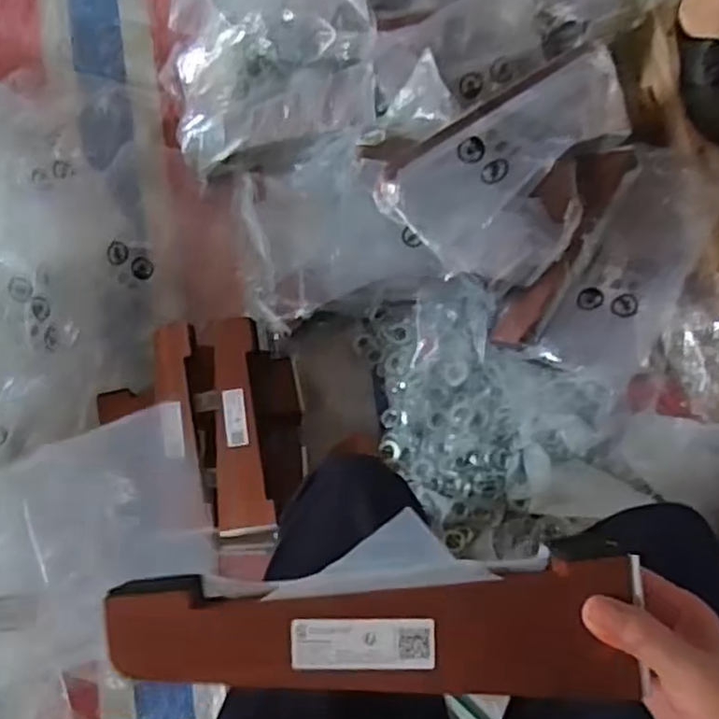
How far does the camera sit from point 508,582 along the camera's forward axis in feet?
1.294

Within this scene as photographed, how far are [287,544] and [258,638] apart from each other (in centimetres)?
18.0

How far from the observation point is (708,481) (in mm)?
984

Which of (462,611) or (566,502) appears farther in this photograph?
(566,502)

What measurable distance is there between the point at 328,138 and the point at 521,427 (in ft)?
1.663

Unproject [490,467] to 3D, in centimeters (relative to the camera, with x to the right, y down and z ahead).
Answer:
(17.9, 16.4, 100.4)

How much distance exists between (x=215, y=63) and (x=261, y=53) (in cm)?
8.1

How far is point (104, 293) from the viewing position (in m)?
1.013

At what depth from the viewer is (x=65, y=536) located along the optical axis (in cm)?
86.6

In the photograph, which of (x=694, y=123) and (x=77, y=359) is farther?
(x=694, y=123)

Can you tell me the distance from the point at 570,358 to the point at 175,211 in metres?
0.623

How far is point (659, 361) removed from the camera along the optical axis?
102.2 cm

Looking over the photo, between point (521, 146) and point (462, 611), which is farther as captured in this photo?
point (521, 146)

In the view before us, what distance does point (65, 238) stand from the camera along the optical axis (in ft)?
3.212

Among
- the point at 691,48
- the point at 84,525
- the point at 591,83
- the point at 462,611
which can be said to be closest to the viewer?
the point at 462,611

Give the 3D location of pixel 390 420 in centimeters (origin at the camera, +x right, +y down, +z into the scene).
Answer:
(4.1, 10.1, 104.2)

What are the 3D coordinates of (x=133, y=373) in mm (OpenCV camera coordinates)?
(-352, 28, 1050)

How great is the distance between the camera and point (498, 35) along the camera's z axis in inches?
45.07

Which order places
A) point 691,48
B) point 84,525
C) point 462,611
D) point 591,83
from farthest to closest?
point 691,48 > point 591,83 > point 84,525 > point 462,611

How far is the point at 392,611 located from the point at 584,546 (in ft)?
0.387

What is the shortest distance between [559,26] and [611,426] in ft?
1.791

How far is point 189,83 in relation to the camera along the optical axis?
1191 mm

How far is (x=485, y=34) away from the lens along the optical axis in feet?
3.757
